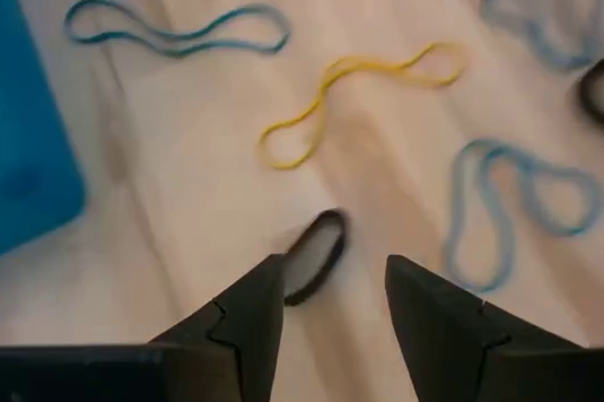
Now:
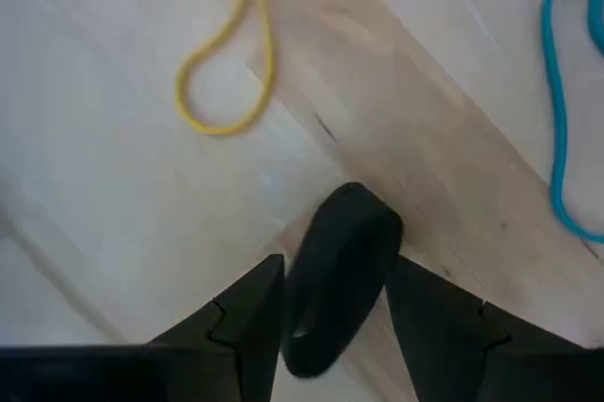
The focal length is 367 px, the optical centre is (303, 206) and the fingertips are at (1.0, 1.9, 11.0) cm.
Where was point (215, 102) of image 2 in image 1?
[278, 150]
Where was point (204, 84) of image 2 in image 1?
[276, 140]
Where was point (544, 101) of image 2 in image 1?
[450, 202]
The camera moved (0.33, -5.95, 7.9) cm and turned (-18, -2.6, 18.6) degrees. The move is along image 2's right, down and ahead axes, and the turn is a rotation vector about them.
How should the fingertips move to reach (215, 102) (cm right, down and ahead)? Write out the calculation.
Match in image 1: (278, 150)
Lens distortion: small
Without the rotation = (278, 150) rotated by (18, 2.6, -18.6) degrees = (255, 34)
Shift in y = 34 - 102 = -68 px
Pixels from centre = 34 - 206 = -172 px
Depth = (focal length * move down - pixels from centre * move ahead) / shift = (367 * (-5.95) - (-172) * 7.9) / (-68) = (-2183.65 - (-1358.8)) / (-68) = -824.85 / (-68) = 12.1 cm
Right of the camera = (x - centre x) * depth / focal length = (215 - 303) * 12.1 / 367 = -2.9 cm
Down from the camera = (y - centre y) * depth / focal length = (102 - 206) * 12.1 / 367 = -3.4 cm
Offset = (right, down, depth) - fingertips = (-2.9, -3.4, 12.1) - (1.0, 1.9, 11.0) = (-3.9, -5.3, 1.1) cm
Between the fingers? no
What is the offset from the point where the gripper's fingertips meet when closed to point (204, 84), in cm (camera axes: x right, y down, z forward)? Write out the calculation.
Match in image 1: (276, 140)
Lens distortion: small
Without the rotation = (276, 140) rotated by (18, 2.6, -18.6) degrees = (249, 23)
Shift in y = 23 - 84 = -61 px
Pixels from centre = 23 - 206 = -183 px
Depth = (focal length * move down - pixels from centre * move ahead) / shift = (367 * (-5.95) - (-183) * 7.9) / (-61) = (-2183.65 - (-1445.7)) / (-61) = -737.95 / (-61) = 12.1 cm
Right of the camera = (x - centre x) * depth / focal length = (204 - 303) * 12.1 / 367 = -3.3 cm
Down from the camera = (y - centre y) * depth / focal length = (84 - 206) * 12.1 / 367 = -4.0 cm
Offset = (right, down, depth) - fingertips = (-3.3, -4.0, 12.1) - (1.0, 1.9, 11.0) = (-4.3, -5.9, 1.1) cm
Between the fingers? no
